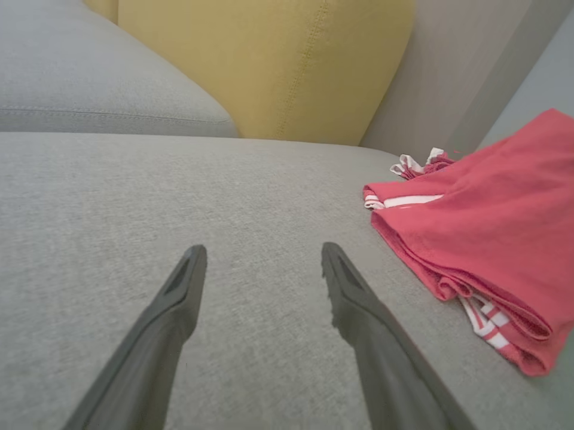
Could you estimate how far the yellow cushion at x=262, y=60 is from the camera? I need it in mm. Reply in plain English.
From where the picture was taken, the yellow cushion at x=262, y=60 is about 569 mm away.
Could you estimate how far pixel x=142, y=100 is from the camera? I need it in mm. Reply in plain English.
From where the picture was taken, pixel x=142, y=100 is about 452 mm away.
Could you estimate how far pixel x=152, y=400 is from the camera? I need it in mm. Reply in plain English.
From where the picture was taken, pixel x=152, y=400 is about 57 mm away.
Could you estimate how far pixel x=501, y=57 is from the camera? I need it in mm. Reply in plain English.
From where the picture was taken, pixel x=501, y=57 is about 561 mm away.
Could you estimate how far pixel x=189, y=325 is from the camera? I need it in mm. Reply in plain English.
From where the picture was taken, pixel x=189, y=325 is about 78 mm away.
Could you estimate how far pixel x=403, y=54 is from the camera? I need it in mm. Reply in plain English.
From where the picture was taken, pixel x=403, y=54 is about 676 mm away.
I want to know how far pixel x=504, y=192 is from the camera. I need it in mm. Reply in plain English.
Pixel x=504, y=192 has a depth from the camera of 247 mm.
